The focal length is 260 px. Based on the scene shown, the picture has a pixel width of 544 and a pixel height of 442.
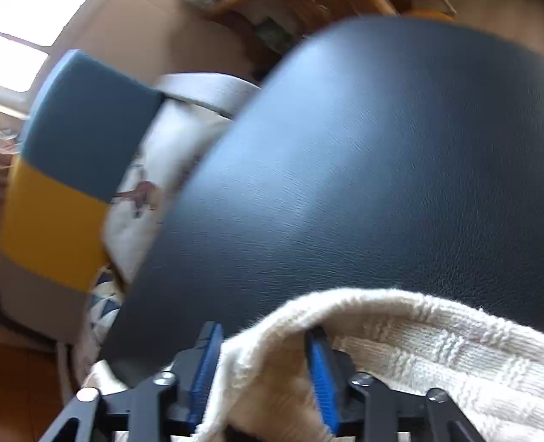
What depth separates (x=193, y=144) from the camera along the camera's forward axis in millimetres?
561

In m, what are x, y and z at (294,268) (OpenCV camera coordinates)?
(0.016, 0.034, 0.184)

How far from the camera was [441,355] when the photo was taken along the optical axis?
8.3 centimetres

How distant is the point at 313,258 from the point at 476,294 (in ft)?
0.36

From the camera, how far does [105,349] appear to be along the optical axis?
0.37 metres

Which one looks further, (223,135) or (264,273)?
(223,135)

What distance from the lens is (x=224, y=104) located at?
0.39 meters

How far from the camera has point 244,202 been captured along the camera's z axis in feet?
0.79

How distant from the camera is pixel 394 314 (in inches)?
3.86

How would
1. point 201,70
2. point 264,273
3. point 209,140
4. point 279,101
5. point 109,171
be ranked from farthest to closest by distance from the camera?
1. point 201,70
2. point 109,171
3. point 209,140
4. point 279,101
5. point 264,273

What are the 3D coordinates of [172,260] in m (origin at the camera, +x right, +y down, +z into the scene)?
(-0.116, 0.045, 0.288)

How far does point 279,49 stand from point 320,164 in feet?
3.34

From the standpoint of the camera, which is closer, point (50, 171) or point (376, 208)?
point (376, 208)

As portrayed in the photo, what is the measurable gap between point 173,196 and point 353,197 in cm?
49.3

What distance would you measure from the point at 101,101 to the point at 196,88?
39.2cm

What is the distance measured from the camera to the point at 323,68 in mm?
245

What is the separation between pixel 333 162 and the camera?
195 millimetres

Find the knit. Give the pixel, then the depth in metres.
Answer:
(410,344), 0.093 metres
